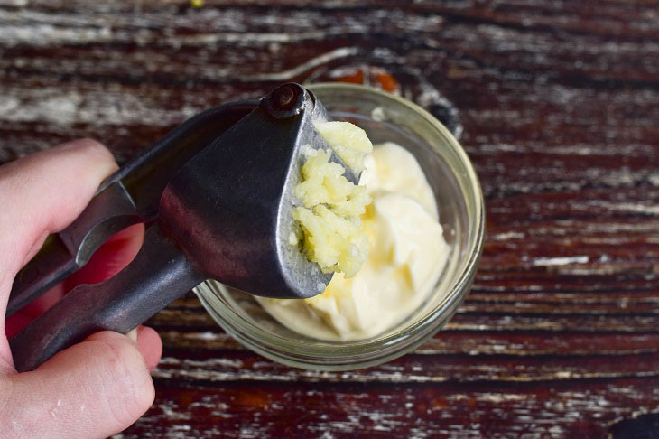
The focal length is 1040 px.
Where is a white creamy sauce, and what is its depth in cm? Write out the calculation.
Pixel: (385, 262)
Edge pixels: (331, 340), (423, 175)
Span in pixels = √((423 − 331)² + (340 − 175)²) = 189 px
Real span ≈ 5.9 cm
Depth = focal length × real span / span in pixels = 1040 × 5.9 / 189 = 32.5 cm
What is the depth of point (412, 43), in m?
0.414
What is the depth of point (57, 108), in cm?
39.9
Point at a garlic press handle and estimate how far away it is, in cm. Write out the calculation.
Pixel: (122, 201)
Edge pixels: (6, 312), (250, 100)
Span in pixels = √((250 − 6)² + (312 − 100)²) = 323 px
Real span ≈ 9.9 cm
Depth = focal length × real span / span in pixels = 1040 × 9.9 / 323 = 31.9 cm
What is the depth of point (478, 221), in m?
0.330
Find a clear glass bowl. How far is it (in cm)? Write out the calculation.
Pixel: (451, 219)
Edge pixels: (294, 365), (449, 132)
Span in pixels = √((449 − 294)² + (365 − 132)²) = 280 px
Real span ≈ 9.2 cm
Depth = focal length × real span / span in pixels = 1040 × 9.2 / 280 = 34.2 cm
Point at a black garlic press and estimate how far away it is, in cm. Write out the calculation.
Pixel: (186, 224)
Edge pixels: (10, 343), (327, 118)
Span in pixels = √((327 − 10)² + (343 − 118)²) = 389 px
Real span ≈ 10.9 cm
Depth = focal length × real span / span in pixels = 1040 × 10.9 / 389 = 29.1 cm
